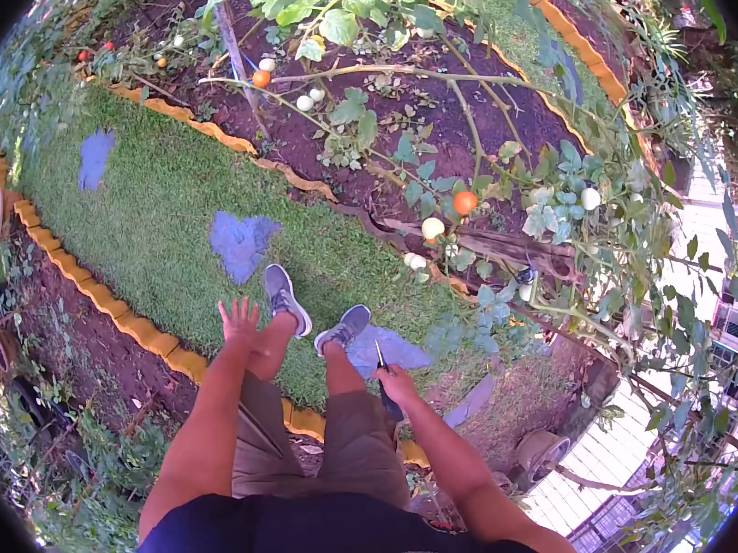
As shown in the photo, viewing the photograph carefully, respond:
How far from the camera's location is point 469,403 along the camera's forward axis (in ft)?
4.726

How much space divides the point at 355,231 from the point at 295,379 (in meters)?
0.716

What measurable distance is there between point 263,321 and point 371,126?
98.5cm

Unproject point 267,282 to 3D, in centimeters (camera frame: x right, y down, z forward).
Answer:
(-36.4, 2.4, 97.6)

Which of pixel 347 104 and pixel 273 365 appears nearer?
pixel 347 104

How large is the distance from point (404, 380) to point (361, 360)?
66.6 cm

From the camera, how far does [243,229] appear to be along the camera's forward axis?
1.000m

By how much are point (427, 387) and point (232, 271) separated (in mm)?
1069

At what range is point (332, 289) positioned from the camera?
1117mm

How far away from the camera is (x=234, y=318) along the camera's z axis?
0.649 m

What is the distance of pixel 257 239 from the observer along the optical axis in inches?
40.33

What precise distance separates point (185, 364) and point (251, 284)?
453mm

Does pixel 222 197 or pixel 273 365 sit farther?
pixel 222 197

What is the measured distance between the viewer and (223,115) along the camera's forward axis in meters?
0.770

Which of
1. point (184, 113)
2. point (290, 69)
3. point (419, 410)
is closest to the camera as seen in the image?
point (419, 410)

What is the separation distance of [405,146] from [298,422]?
1.205 m

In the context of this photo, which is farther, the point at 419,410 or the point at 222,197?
the point at 222,197

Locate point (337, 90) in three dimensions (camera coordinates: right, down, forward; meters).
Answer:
(-0.116, -0.674, 0.862)

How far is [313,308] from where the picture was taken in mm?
1140

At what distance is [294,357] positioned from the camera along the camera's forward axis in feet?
3.842

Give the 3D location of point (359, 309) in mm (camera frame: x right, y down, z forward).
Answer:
(-39, 135, 1139)

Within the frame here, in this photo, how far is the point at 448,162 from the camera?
39.16 inches

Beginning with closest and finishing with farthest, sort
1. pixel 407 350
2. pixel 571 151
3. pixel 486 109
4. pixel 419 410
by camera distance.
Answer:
1. pixel 571 151
2. pixel 419 410
3. pixel 486 109
4. pixel 407 350
